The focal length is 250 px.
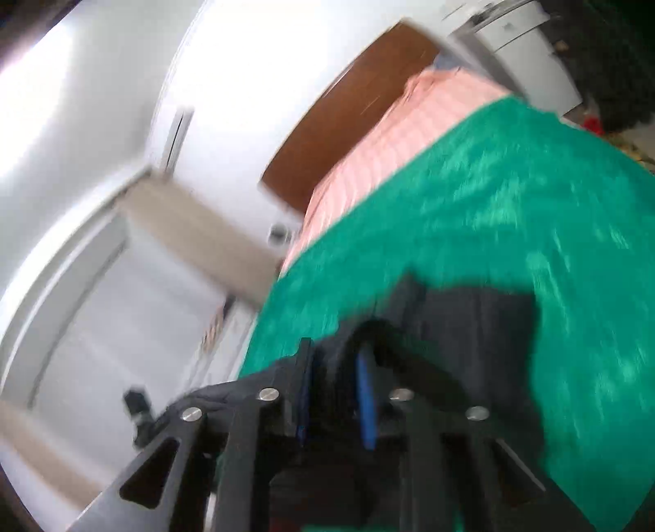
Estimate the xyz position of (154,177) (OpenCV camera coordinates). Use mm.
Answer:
(-1995, -1184, 2134)

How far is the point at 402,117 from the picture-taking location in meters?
1.25

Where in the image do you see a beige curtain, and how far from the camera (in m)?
(196, 233), 2.255 m

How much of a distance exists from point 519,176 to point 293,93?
1.84 m

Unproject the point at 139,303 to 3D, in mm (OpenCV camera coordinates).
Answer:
(-2100, 236, 2154)

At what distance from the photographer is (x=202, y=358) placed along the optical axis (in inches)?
85.18

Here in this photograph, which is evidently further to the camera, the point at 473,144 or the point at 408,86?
the point at 408,86

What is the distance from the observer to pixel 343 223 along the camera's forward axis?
116.2 centimetres

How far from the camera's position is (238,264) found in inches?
96.76

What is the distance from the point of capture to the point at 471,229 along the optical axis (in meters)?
0.42

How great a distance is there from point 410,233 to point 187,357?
101.21 inches

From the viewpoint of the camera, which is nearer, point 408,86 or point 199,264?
point 408,86

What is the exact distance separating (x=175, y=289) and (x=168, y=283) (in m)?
0.11

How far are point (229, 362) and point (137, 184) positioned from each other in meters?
2.17

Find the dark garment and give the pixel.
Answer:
(471,327)

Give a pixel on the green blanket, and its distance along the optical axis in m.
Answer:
(512, 225), 0.332 m

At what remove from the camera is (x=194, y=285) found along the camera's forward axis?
2622mm

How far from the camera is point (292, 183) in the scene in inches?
81.65

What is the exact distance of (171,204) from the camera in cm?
217.7
